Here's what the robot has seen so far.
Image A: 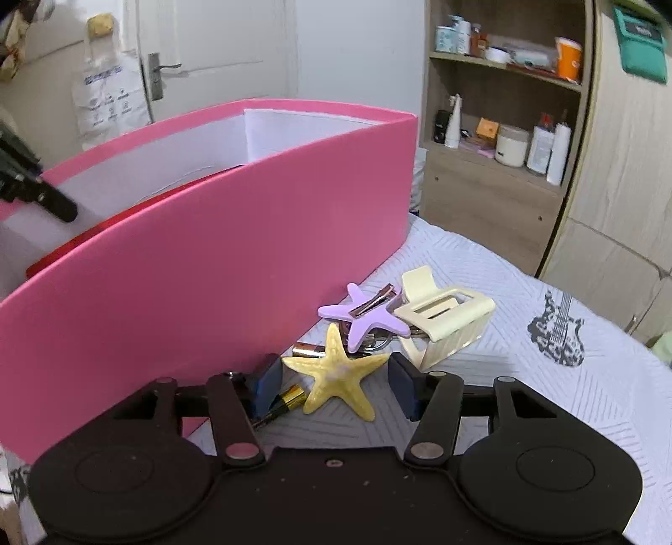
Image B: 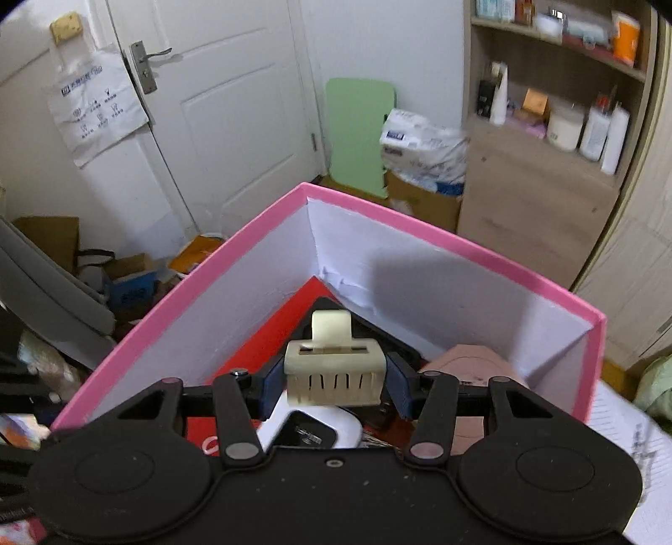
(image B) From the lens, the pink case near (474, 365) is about 18.3 centimeters away.
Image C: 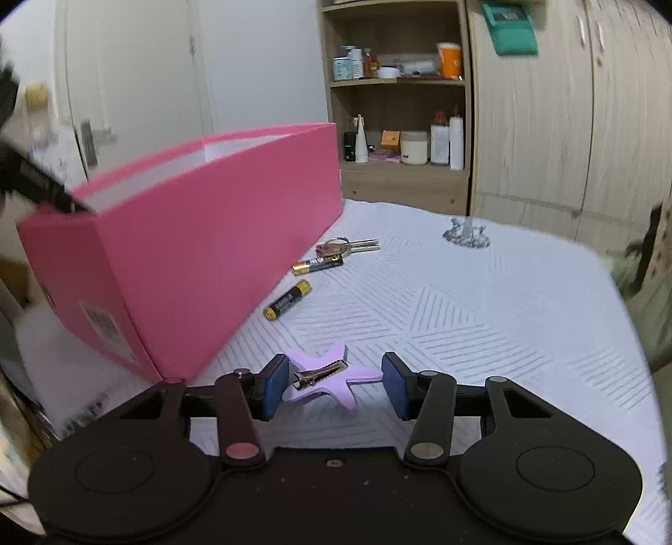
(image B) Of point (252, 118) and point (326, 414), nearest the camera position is point (326, 414).
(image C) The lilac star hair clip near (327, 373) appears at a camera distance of 14.8 centimeters.
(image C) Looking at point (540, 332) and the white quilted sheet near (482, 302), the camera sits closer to point (540, 332).
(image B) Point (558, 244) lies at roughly 76.3 centimeters from the camera.
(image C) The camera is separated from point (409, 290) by 23.3 centimeters.
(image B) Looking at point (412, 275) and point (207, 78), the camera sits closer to point (412, 275).
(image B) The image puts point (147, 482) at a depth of 4.2 centimeters.
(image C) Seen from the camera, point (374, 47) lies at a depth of 99.0 centimeters.
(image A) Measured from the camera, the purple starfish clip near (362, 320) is 17.3 centimeters away.
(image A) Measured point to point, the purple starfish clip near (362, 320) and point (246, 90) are 147.3 centimeters apart.
